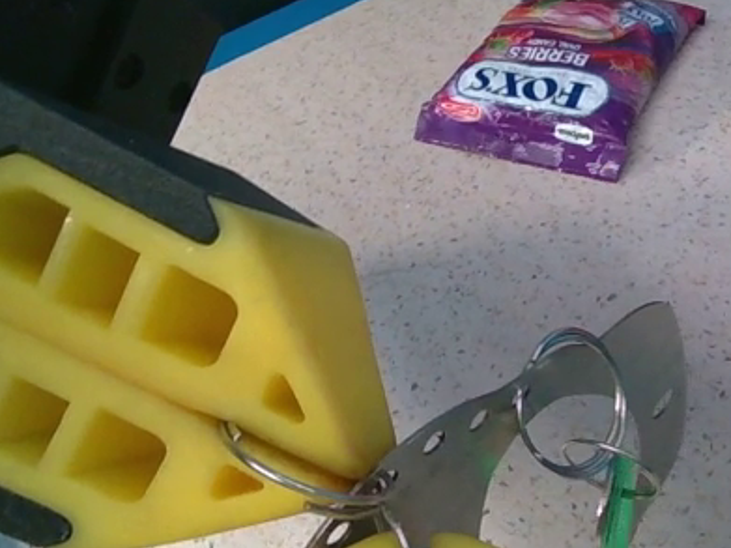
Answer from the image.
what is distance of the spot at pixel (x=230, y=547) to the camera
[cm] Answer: About 31.6 cm.
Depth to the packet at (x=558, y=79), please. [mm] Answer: About 435 mm.
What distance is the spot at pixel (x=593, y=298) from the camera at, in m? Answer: About 0.353 m.
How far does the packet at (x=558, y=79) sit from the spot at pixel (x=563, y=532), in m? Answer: About 0.270 m.
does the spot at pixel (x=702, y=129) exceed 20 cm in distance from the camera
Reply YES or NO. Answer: YES.
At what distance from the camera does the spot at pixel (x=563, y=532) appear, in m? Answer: About 0.279 m.
